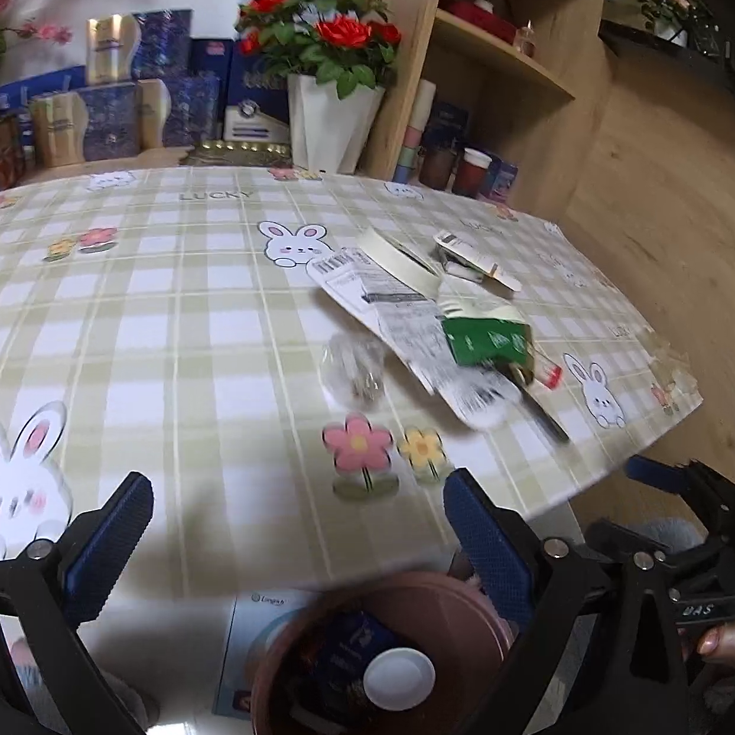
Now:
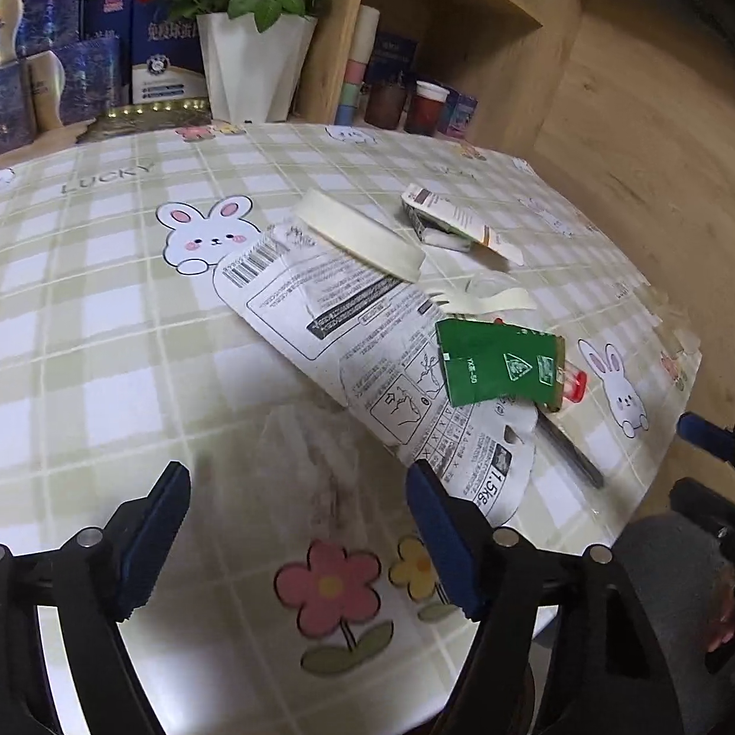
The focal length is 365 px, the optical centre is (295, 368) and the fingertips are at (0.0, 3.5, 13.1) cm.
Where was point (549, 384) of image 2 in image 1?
[521, 352]
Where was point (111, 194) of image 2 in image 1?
[221, 207]
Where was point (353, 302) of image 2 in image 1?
[391, 296]
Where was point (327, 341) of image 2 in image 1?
[372, 305]
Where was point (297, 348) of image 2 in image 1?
[354, 306]
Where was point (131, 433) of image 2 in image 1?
[241, 341]
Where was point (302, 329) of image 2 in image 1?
[358, 297]
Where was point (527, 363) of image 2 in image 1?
[505, 337]
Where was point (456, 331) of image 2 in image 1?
[459, 322]
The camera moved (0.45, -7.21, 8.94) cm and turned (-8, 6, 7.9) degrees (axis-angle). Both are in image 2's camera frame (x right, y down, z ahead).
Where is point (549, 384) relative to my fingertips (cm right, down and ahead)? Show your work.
In image 1: (521, 352)
Lens distortion: too large to triangulate
Estimated depth ≈ 13.9 cm
Right of the camera ≈ 11.8 cm
Down from the camera ≈ 0.7 cm
From the fingertips = (right, down, depth) - fingertips = (11.8, 0.7, 13.9) - (0.0, 3.5, 13.1) = (11.8, -2.8, 0.8) cm
Would the fingertips close on that exact spot? no
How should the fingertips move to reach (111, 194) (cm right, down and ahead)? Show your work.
In image 1: (221, 207)
Lens distortion: too large to triangulate
Estimated depth ≈ 25.3 cm
Right of the camera ≈ -15.5 cm
Down from the camera ≈ -14.7 cm
From the fingertips = (right, down, depth) - fingertips = (-15.5, -14.7, 25.3) - (0.0, 3.5, 13.1) = (-15.5, -18.2, 12.2) cm
Would the fingertips close on that exact spot? no
